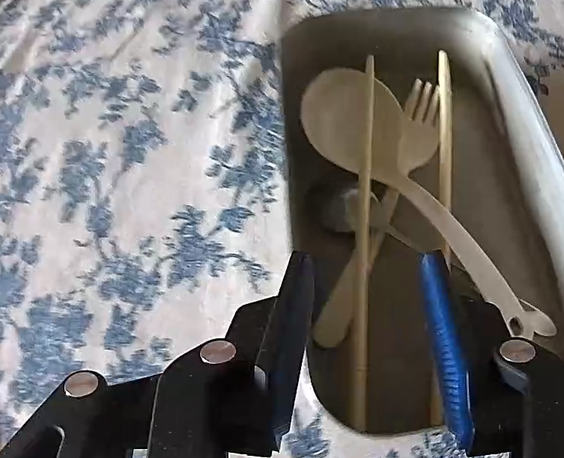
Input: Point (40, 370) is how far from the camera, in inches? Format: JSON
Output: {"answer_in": 9}
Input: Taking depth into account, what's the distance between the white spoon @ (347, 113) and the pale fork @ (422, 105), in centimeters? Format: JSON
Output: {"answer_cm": 4}
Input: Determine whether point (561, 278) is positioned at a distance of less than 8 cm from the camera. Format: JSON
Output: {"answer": false}
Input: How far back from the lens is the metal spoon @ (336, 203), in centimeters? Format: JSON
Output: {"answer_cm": 23}
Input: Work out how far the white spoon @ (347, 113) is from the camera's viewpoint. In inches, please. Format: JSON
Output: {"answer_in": 9}
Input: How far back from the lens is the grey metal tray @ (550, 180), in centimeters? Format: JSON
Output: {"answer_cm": 18}
